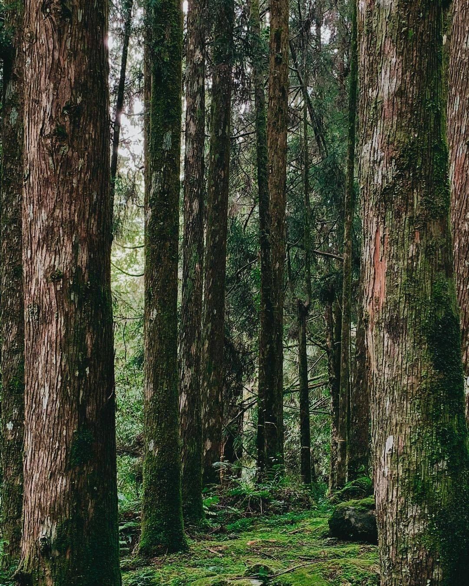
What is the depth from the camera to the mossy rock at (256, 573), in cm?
490.2
